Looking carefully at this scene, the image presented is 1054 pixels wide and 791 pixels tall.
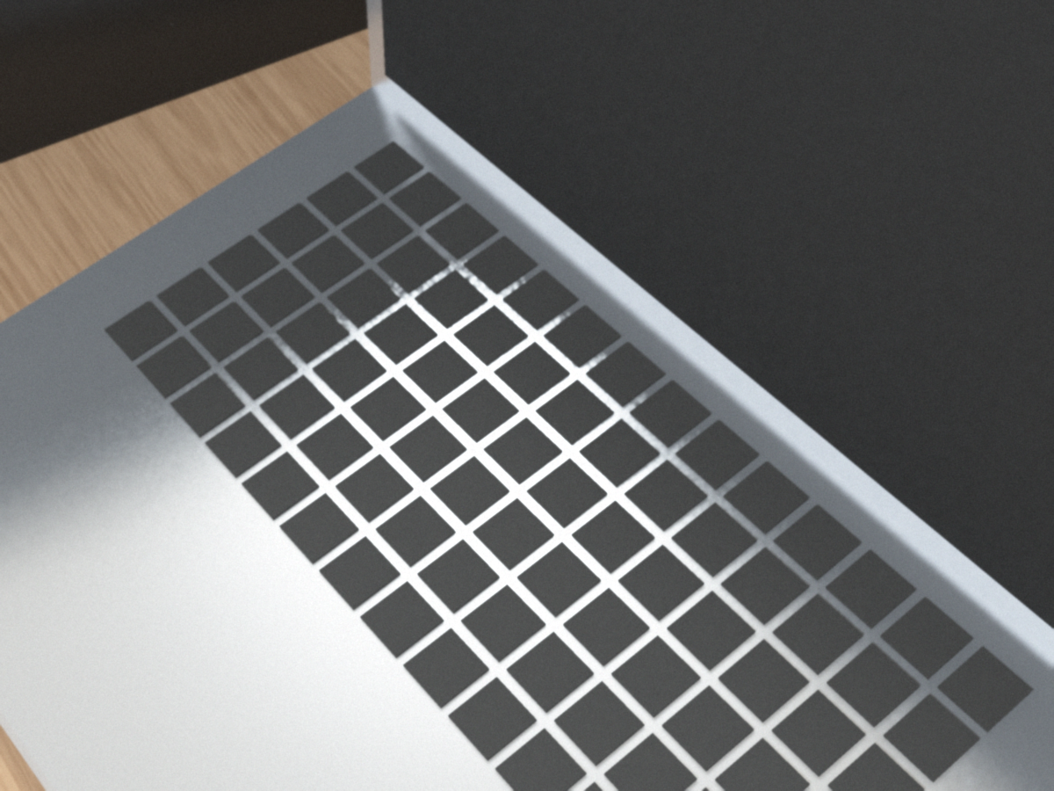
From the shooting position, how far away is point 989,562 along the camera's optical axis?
0.412m

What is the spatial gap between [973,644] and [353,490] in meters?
0.170

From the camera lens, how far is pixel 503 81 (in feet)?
1.597

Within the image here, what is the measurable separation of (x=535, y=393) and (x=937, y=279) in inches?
5.24

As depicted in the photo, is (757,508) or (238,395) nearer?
(757,508)

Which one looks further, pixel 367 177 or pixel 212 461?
pixel 367 177

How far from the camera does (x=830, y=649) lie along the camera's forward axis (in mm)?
415

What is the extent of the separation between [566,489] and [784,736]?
91 mm

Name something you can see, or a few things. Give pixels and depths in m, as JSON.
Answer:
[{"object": "laptop", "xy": [566, 423], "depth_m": 0.464}]

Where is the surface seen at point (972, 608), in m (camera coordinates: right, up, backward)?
(0.113, -0.054, -0.419)

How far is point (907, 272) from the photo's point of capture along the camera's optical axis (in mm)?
385

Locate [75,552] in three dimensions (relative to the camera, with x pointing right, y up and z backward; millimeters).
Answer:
(-125, -43, -457)

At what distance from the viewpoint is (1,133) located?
0.558m

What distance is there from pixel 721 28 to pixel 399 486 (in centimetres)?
15.2

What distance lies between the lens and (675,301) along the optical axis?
46.9 cm

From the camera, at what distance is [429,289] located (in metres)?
0.498

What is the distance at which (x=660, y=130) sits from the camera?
43.6 centimetres

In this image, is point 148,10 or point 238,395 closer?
point 238,395
